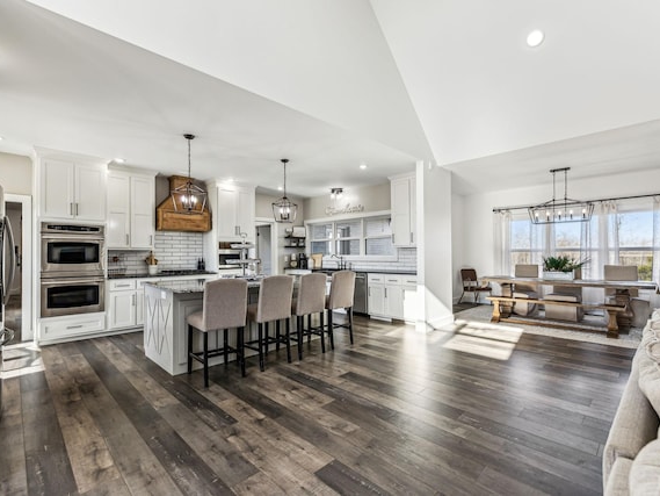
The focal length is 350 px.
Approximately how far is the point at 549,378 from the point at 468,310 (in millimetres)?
3785

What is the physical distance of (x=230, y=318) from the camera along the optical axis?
133 inches

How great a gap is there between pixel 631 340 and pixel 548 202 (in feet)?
9.68

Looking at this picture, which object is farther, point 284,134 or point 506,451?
point 284,134

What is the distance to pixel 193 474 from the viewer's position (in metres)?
1.94

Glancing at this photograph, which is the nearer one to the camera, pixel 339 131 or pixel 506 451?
pixel 506 451

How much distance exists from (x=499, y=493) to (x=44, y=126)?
16.8 ft

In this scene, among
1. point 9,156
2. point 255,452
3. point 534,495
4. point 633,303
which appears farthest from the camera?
point 633,303

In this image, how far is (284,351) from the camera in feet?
14.3

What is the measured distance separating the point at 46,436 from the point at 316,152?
4013 mm

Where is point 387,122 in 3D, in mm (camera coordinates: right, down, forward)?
(747, -1621, 4502)

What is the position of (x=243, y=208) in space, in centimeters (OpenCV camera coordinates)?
(-173, -78, 684)

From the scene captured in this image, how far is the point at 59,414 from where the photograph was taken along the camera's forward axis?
8.68 ft

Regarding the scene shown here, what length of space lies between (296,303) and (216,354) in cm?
110

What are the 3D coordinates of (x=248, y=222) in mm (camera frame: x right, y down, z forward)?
(-1634, -512, 6918)

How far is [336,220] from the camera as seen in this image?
7.76 metres

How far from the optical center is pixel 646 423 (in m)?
1.10

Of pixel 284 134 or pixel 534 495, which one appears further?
pixel 284 134

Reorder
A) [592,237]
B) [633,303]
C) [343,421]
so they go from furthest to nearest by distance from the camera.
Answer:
[592,237] → [633,303] → [343,421]

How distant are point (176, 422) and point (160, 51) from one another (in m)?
2.67

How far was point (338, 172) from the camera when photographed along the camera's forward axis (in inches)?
237

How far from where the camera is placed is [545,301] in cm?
574

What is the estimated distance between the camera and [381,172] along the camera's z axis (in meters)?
6.10
